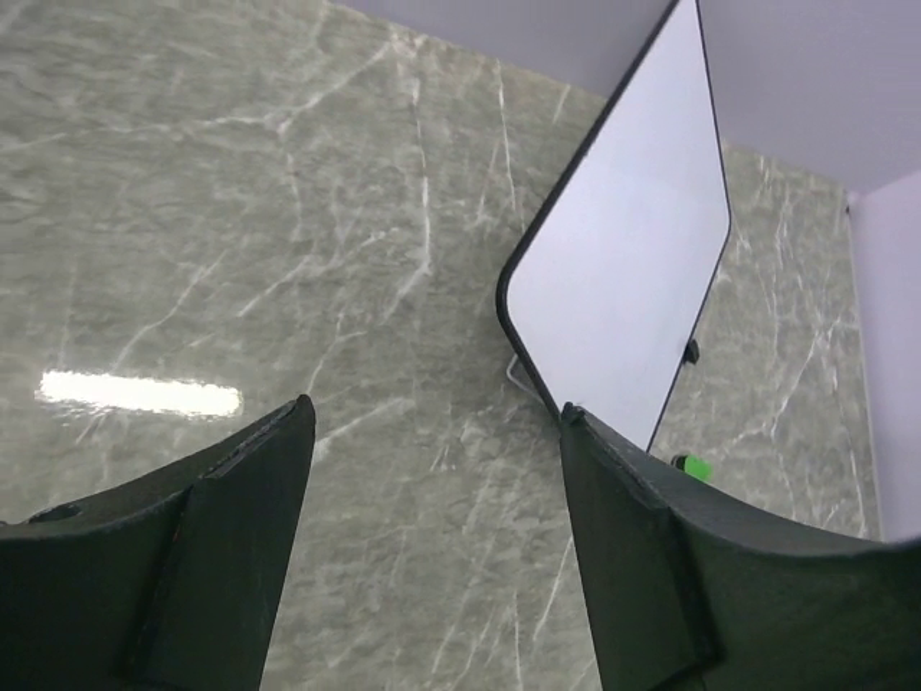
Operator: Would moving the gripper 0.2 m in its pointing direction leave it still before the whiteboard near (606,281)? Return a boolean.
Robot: True
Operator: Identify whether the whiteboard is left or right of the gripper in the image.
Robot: Right.
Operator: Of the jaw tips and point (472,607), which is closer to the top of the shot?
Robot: The jaw tips.
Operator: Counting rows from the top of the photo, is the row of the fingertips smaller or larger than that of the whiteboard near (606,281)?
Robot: Larger.
